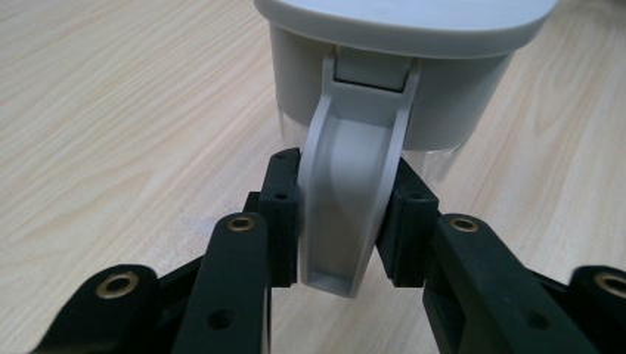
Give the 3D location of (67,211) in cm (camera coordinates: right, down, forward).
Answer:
(-13.2, 1.9, 17.1)

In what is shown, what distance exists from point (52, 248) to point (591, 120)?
0.321m

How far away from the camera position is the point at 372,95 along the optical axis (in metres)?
0.087

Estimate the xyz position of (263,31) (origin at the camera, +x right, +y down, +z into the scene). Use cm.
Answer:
(-4.1, -12.2, 26.6)

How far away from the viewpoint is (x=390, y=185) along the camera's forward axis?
0.084 meters

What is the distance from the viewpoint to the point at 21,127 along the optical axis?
8.13 inches

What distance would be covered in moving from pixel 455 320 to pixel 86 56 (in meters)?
0.304

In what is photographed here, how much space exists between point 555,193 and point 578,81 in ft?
0.354

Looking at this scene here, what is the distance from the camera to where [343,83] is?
0.088 metres

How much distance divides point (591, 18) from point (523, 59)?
9.6 cm

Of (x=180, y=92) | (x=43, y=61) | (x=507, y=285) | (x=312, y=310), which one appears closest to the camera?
(x=507, y=285)

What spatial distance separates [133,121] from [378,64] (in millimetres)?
184

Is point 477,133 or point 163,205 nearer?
point 163,205

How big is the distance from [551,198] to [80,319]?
20.6cm

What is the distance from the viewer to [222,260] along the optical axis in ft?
0.208

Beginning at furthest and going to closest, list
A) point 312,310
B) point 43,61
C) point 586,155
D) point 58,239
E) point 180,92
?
point 43,61 > point 180,92 > point 586,155 > point 58,239 > point 312,310

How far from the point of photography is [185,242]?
6.31 inches

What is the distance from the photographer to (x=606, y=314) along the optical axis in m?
0.055

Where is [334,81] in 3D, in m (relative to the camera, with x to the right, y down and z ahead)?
(0.006, -0.026, 0.089)

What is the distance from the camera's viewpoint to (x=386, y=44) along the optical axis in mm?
75

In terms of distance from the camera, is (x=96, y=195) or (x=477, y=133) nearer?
(x=96, y=195)

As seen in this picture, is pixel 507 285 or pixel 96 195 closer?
pixel 507 285

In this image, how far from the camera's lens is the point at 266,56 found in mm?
246
